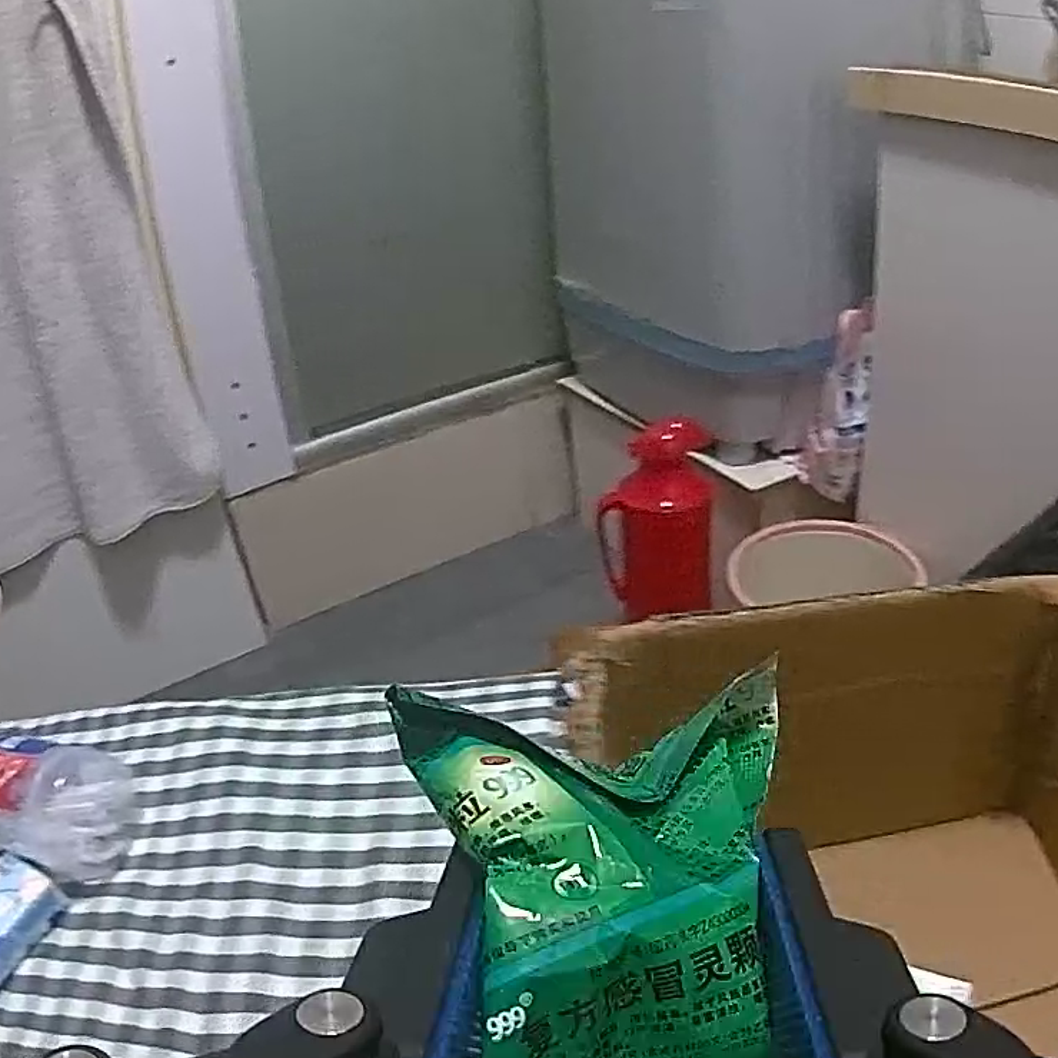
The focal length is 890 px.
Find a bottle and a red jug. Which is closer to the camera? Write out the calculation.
Bottle: at (62, 807), depth ≈ 33.5 cm
Red jug: at (658, 548), depth ≈ 109.1 cm
Comparison: 33.5 < 109.1
Closer: bottle
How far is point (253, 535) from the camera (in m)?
1.281
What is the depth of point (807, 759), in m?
0.377
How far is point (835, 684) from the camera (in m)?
0.353
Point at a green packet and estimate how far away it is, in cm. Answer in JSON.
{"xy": [618, 955], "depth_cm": 9.5}
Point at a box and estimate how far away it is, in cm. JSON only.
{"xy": [1000, 774], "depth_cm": 40.4}
